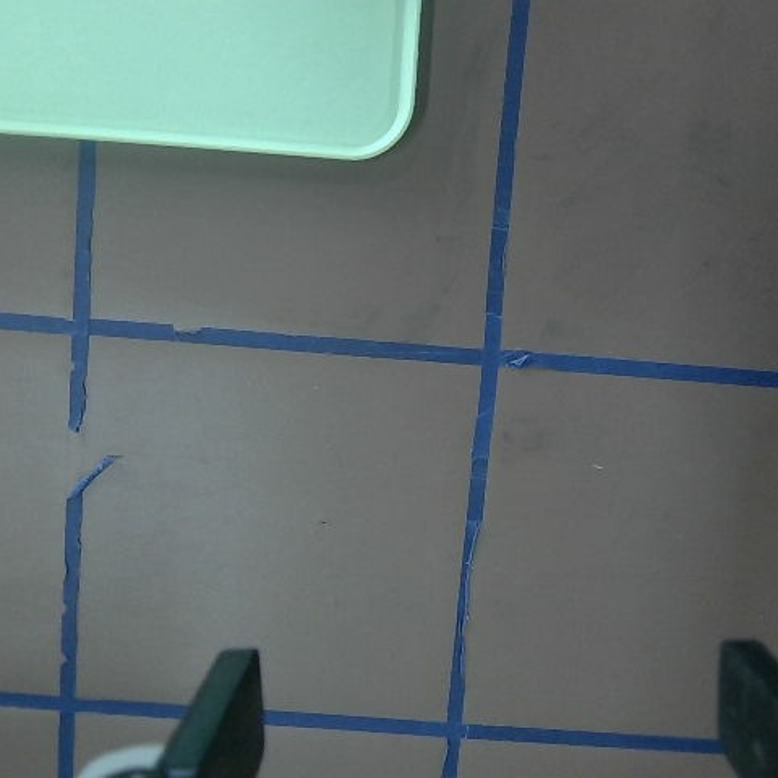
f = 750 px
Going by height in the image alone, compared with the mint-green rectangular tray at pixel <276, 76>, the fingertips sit lower.
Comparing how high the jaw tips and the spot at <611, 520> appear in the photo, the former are lower.
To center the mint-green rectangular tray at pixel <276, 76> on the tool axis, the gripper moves 10 cm to the left and 21 cm up.
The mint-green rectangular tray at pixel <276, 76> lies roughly 37 cm from the fingertips.
